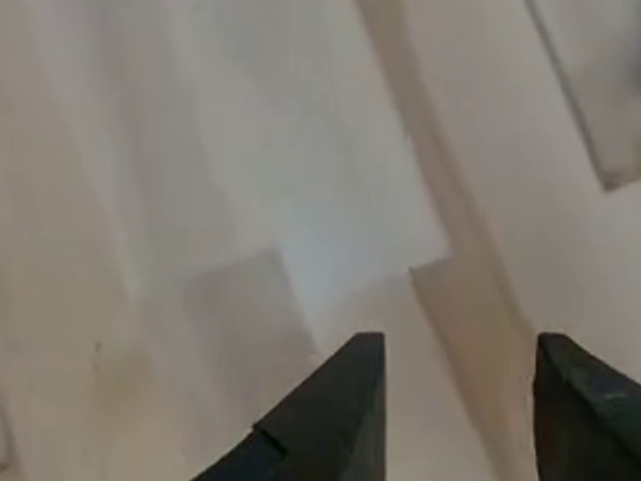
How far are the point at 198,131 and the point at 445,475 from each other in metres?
0.115

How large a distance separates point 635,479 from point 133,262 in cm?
16.6

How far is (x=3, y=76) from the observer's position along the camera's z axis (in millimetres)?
222

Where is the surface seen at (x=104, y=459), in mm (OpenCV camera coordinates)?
(-58, 59, 208)

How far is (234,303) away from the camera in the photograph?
206mm

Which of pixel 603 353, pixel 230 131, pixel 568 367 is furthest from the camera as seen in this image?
pixel 230 131

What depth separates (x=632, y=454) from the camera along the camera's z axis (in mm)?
68

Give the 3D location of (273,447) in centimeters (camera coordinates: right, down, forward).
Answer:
(-0.4, 2.0, 7.1)

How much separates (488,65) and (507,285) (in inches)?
2.37

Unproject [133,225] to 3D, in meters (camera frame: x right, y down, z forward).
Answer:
(-0.051, -0.004, 0.212)

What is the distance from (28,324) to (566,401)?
0.170 m

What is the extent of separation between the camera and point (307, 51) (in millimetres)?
209

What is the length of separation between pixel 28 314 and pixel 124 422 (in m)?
0.040

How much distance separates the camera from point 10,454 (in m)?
0.213

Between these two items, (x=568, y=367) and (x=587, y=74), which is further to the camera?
(x=587, y=74)

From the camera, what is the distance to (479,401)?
19.4 centimetres

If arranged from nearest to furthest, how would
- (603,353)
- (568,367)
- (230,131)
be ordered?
(568,367), (603,353), (230,131)

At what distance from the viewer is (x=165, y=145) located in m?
0.213

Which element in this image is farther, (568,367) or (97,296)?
(97,296)

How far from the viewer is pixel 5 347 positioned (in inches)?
8.48

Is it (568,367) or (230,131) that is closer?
(568,367)

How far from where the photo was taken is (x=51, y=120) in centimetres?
21.9

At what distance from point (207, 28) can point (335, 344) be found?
0.095 metres
